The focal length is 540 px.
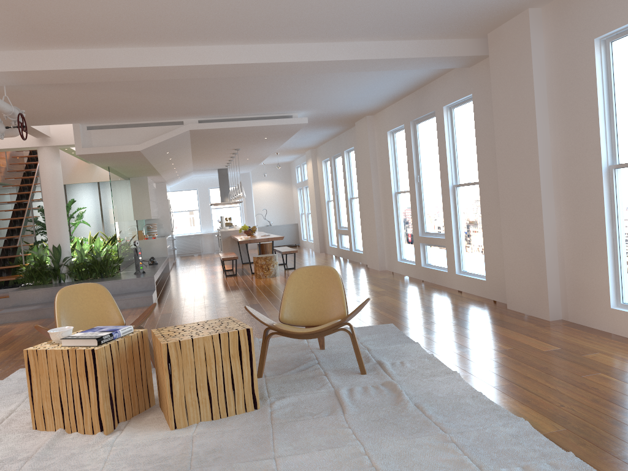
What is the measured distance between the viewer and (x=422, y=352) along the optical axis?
4292 millimetres

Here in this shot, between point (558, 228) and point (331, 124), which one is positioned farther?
point (331, 124)

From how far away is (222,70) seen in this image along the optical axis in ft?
17.4

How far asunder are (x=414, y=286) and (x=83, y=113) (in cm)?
500

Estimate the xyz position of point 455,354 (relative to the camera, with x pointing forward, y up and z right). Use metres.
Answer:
(4.17, -0.91, 1.09)

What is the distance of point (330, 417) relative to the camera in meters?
3.12

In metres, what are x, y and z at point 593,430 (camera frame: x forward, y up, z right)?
(2.69, -0.97, 1.39)

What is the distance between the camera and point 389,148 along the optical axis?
8.87 m

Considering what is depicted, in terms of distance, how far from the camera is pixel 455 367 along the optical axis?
386 centimetres

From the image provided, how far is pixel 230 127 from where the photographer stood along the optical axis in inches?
324

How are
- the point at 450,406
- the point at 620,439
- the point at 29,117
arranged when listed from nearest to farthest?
1. the point at 620,439
2. the point at 450,406
3. the point at 29,117

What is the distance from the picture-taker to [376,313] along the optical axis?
5.96 metres

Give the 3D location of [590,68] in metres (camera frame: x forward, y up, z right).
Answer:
(4.31, 1.33, 2.19)

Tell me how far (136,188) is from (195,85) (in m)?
7.02

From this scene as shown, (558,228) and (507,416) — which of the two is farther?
(558,228)

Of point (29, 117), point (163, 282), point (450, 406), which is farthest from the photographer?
point (163, 282)

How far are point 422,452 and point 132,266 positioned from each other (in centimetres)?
916

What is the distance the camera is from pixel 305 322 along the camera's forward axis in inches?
171

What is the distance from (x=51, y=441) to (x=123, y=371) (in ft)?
1.75

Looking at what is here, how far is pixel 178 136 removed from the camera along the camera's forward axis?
8.20 meters

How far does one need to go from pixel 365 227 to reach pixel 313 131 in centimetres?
223

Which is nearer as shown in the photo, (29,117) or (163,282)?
(29,117)

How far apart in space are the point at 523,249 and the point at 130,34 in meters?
4.04
